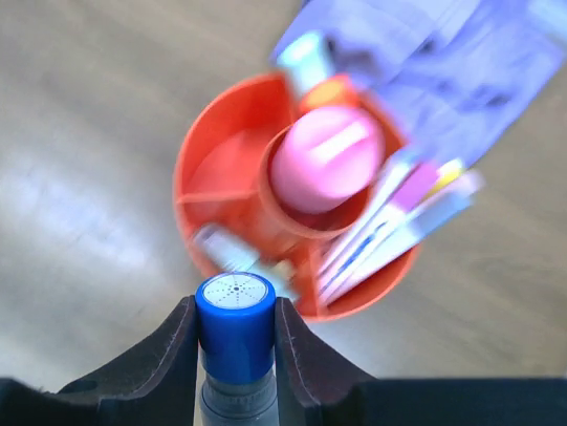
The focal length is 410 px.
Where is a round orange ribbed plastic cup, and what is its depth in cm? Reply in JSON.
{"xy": [232, 142], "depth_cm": 28.7}
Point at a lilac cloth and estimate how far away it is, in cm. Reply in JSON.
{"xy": [455, 67], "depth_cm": 34.6}
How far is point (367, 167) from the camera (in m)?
0.19
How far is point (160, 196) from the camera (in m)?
0.32
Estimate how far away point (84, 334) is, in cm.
29.9
